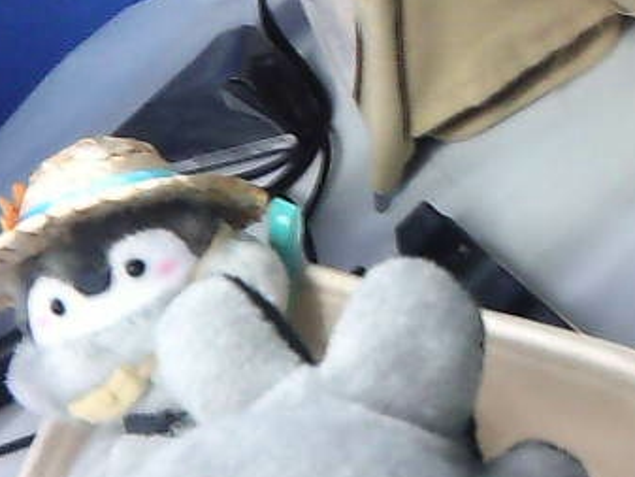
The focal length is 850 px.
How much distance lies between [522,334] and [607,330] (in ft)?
0.329

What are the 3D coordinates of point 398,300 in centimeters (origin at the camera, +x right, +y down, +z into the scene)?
(1.0, 0.8, 10.5)

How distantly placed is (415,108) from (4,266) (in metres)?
0.151

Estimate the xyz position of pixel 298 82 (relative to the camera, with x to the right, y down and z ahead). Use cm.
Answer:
(-0.8, -6.5, 35.7)

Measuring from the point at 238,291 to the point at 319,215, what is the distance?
8.83 inches

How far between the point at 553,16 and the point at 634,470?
0.539 ft

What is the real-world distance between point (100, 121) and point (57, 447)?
139mm

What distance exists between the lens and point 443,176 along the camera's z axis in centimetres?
32.8

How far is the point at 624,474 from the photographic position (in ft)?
0.561

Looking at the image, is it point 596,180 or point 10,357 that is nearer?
point 596,180

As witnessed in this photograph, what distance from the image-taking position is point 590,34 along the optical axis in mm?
305

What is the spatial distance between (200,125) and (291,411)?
266 millimetres

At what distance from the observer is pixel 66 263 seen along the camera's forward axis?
0.644ft

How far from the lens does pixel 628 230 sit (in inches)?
10.91

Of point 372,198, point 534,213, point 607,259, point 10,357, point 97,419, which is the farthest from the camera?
point 10,357

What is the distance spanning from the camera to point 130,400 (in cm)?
20.1

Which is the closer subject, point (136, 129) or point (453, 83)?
point (453, 83)

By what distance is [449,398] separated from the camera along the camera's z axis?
0.101m

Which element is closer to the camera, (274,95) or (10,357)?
(274,95)

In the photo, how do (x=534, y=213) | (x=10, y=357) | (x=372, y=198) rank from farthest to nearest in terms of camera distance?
(x=10, y=357)
(x=372, y=198)
(x=534, y=213)

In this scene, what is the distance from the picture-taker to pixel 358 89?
0.320 metres

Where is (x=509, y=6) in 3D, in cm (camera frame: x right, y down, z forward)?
(6.1, -7.4, 27.0)

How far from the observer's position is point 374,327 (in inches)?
4.09
